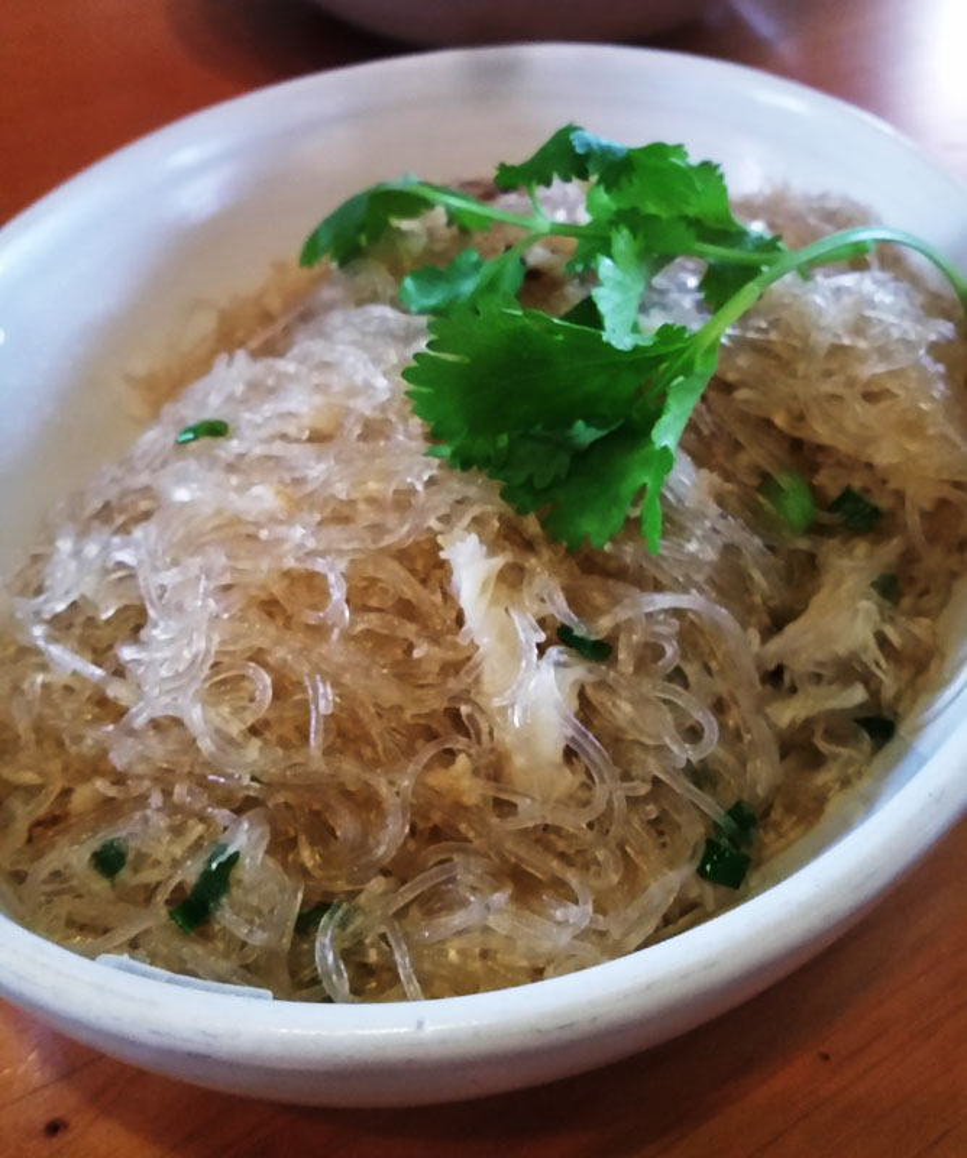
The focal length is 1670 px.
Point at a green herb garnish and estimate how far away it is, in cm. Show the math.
Pixel: (206, 889)
Endpoints: (183, 931), (236, 848)
Size in pixels = √((236 − 183)² + (931 − 848)²) = 98 px
Physical size ≈ 1.4 cm
Depth = focal length × physical size / size in pixels = 1670 × 1.4 / 98 = 23.9 cm
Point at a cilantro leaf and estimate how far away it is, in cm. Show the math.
Pixel: (518, 379)
Endpoints: (408, 382), (655, 359)
Size in pixels = √((655 − 408)² + (382 − 359)²) = 248 px
Physical size ≈ 3.4 cm
Depth = focal length × physical size / size in pixels = 1670 × 3.4 / 248 = 22.9 cm
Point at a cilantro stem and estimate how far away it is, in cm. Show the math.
Pixel: (572, 230)
Endpoints: (407, 190), (772, 262)
Size in pixels = √((772 − 407)² + (262 − 190)²) = 372 px
Physical size ≈ 6.0 cm
Depth = focal length × physical size / size in pixels = 1670 × 6.0 / 372 = 26.9 cm
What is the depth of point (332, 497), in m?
0.253
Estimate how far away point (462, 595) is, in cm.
23.8
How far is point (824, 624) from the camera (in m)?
0.249
